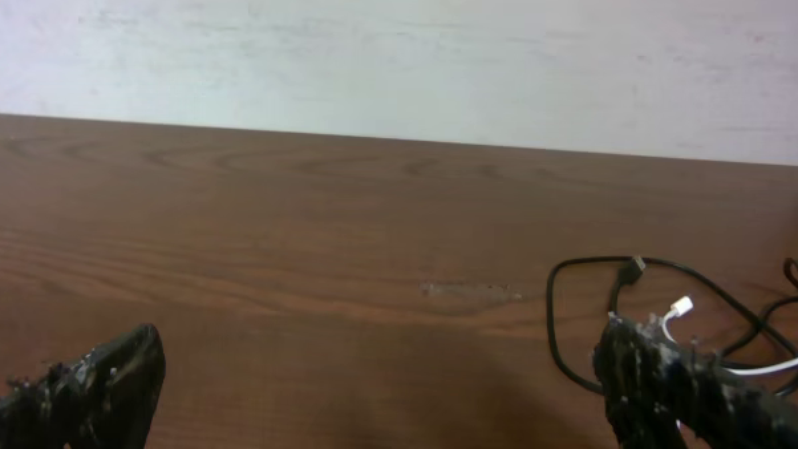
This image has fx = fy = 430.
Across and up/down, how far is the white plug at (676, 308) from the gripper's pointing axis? Right by 24.3 cm, then down by 14.4 cm.
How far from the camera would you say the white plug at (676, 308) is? Around 34.2 cm.
